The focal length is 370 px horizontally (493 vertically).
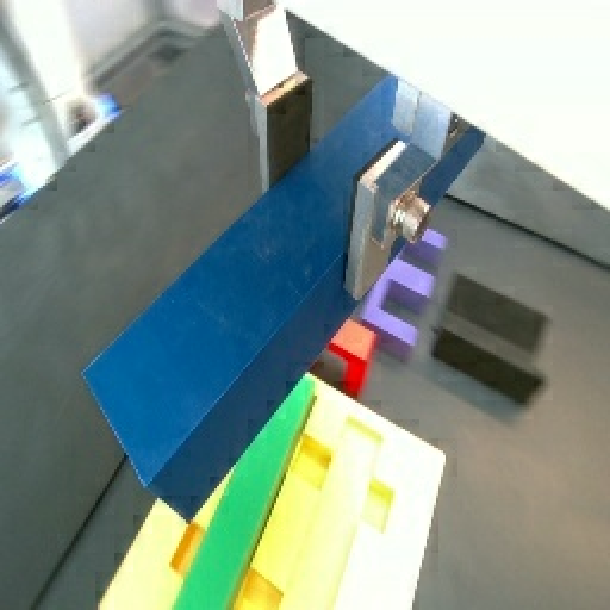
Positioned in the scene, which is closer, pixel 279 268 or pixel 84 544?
pixel 279 268

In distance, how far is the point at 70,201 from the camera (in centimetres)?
39.2

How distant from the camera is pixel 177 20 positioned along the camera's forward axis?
2.929ft

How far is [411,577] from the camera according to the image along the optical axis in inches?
12.38

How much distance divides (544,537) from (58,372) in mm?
510

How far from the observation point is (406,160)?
12.3cm

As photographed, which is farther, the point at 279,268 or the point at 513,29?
the point at 279,268

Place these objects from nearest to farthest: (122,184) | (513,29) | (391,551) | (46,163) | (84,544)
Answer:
(513,29) < (391,551) < (84,544) < (122,184) < (46,163)

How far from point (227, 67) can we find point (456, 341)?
0.426 m

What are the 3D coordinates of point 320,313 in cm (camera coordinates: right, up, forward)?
(0.9, -0.2, 14.9)

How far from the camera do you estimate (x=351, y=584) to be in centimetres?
31.3

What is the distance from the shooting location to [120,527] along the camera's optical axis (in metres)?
0.383

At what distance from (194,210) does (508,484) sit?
1.465ft

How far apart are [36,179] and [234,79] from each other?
1.014 feet

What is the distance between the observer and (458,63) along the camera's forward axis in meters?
0.064

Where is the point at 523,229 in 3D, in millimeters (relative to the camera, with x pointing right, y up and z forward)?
(350, 91, 575)

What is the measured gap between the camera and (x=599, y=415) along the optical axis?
43.6 cm

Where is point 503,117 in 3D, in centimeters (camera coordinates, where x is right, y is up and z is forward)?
(3.5, 2.4, 6.3)

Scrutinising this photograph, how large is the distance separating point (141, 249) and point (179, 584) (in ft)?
0.903

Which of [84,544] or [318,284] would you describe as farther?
[84,544]

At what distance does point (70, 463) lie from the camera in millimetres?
375

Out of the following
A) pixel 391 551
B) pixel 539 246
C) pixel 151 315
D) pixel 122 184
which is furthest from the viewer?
pixel 539 246
